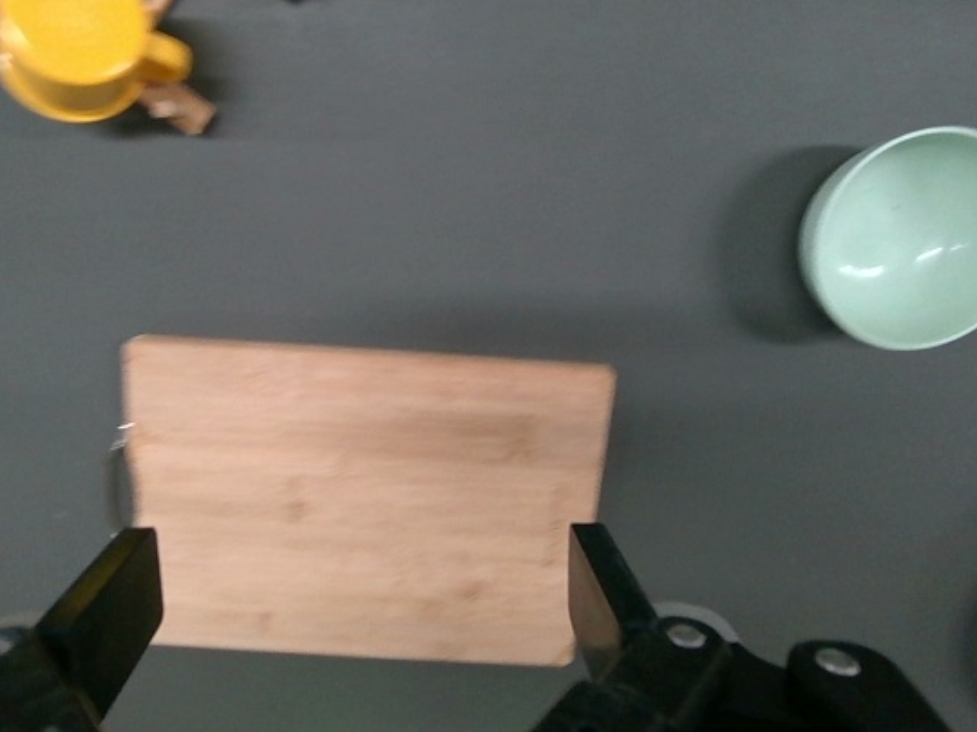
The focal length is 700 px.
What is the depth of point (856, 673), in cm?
9.3
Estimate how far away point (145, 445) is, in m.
0.49
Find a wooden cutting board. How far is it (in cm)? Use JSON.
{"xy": [346, 501], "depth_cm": 50.1}
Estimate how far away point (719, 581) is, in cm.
53.1
